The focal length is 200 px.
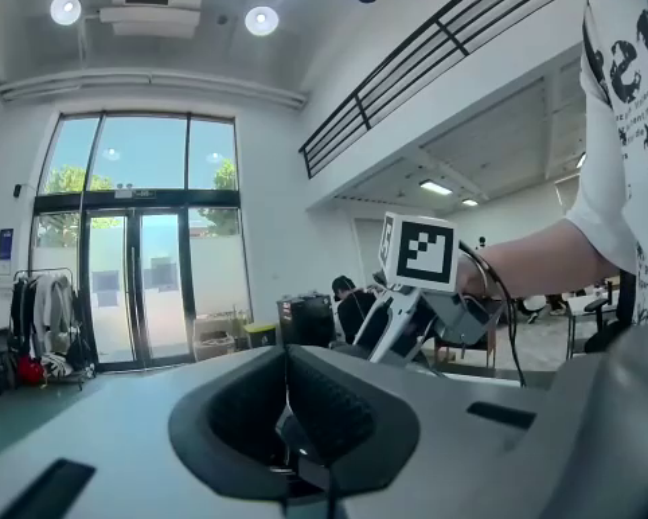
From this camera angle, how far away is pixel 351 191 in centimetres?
443.1

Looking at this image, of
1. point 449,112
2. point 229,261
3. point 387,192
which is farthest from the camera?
point 387,192

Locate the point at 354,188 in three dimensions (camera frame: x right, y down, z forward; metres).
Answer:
(0.677, -1.507, 4.266)

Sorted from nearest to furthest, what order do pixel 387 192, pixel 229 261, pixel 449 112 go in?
pixel 449 112 → pixel 229 261 → pixel 387 192

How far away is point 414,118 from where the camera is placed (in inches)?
89.88

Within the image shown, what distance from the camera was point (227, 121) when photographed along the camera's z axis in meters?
3.664

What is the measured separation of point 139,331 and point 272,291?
93.46 inches

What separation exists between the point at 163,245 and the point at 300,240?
2545mm

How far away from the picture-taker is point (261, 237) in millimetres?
3590

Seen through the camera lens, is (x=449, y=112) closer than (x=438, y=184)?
Yes

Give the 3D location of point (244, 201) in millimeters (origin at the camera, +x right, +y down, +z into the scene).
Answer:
(-1465, -1094, 3472)

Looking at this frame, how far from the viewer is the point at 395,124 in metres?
2.492

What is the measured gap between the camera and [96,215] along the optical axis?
6.627ft

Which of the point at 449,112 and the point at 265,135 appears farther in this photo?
the point at 265,135

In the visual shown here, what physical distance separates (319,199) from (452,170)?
2.869m

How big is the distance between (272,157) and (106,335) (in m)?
4.533

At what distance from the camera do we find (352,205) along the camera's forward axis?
5.017 metres

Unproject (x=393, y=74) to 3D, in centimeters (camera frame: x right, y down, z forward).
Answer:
(123.8, -289.5, 253.6)

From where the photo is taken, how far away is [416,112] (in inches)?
88.43

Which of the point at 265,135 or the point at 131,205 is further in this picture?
the point at 265,135

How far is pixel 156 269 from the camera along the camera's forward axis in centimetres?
259.0

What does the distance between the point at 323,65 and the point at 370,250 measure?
4.525 metres

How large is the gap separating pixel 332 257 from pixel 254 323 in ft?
6.977
